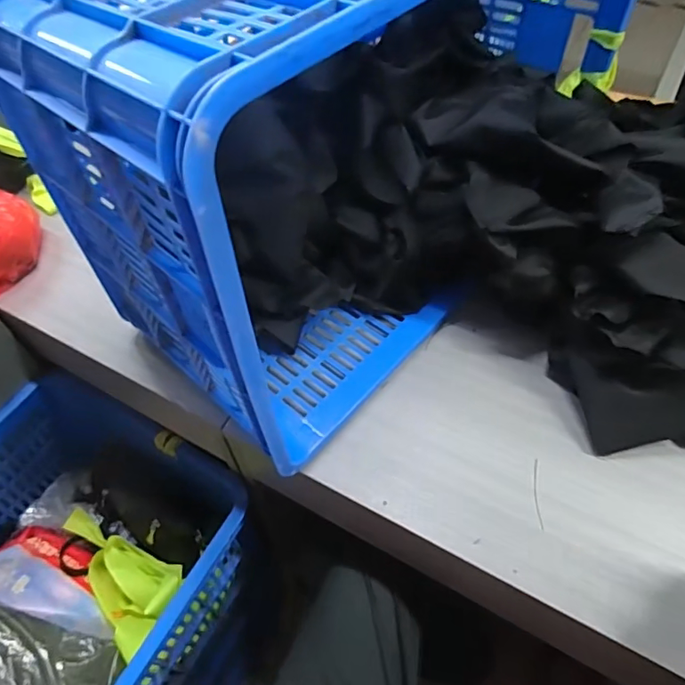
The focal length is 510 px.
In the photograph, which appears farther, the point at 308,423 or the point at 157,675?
the point at 157,675

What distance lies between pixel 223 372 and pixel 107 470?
465 mm

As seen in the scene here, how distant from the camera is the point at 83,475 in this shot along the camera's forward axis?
900mm

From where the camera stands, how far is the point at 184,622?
2.228ft

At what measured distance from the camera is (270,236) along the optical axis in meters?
0.529

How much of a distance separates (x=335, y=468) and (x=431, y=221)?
303 millimetres

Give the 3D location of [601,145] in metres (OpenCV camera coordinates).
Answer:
(0.276, -0.213, 0.550)

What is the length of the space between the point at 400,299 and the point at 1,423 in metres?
0.614

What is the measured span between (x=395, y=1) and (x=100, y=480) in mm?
879

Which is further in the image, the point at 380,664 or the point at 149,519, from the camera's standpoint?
the point at 149,519

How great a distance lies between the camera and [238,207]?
1.672ft

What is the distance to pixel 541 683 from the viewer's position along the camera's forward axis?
33.35 inches

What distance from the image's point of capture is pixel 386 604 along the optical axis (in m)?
0.582

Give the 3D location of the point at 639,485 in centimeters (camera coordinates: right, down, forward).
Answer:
(29.6, 14.1, 53.9)

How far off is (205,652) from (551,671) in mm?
532

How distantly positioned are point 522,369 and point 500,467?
5.03 inches

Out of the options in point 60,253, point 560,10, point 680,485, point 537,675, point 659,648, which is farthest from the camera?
point 537,675

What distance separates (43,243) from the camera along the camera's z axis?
2.482 ft

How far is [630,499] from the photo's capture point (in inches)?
21.06

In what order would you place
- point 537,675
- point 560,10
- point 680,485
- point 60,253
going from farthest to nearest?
point 537,675 → point 60,253 → point 560,10 → point 680,485

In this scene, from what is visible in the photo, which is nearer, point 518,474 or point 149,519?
point 518,474

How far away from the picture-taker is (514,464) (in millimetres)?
539

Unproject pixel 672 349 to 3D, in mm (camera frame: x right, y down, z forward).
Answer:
(307, 4, 498)
